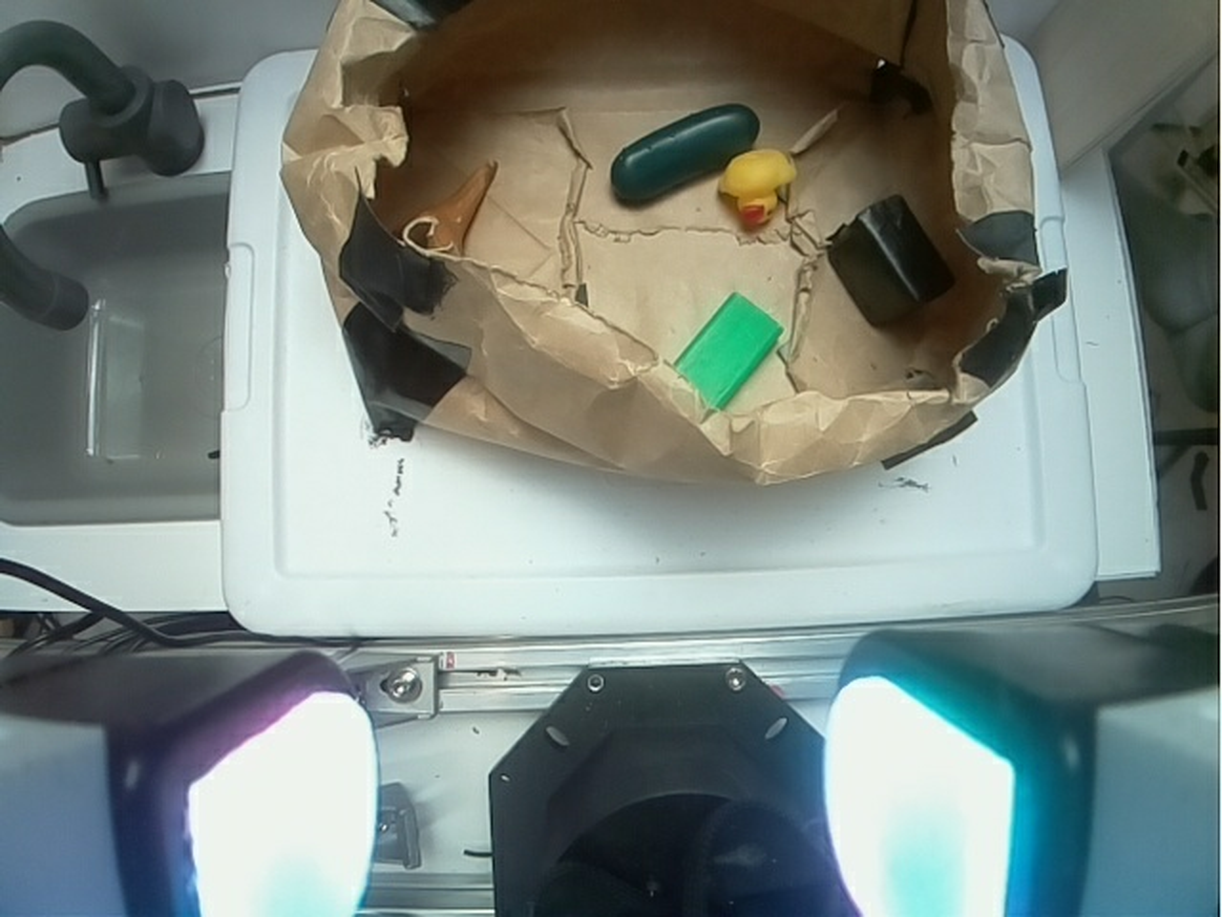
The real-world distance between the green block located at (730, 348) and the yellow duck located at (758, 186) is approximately 7.4cm.
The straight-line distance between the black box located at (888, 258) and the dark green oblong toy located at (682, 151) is 10.5cm.
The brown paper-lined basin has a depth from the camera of 18.1cm.
